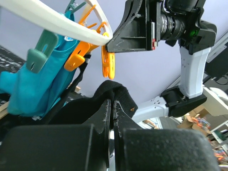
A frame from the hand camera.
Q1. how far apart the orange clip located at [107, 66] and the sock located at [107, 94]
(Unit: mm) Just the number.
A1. 110

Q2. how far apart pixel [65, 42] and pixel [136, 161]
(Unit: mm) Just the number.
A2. 296

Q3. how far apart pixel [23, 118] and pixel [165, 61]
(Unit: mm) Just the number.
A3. 655

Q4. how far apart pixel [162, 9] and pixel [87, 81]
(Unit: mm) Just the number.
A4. 574

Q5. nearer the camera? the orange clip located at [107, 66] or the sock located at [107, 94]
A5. sock

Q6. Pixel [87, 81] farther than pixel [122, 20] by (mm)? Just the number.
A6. 507

